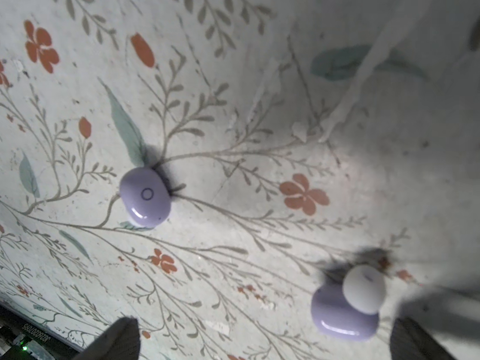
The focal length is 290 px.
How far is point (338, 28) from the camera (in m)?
0.06
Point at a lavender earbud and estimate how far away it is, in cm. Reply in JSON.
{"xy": [144, 193], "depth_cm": 10.1}
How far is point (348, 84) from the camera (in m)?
0.07
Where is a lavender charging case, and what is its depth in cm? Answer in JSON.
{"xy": [339, 321], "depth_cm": 8.9}
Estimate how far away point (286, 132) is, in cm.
8.0
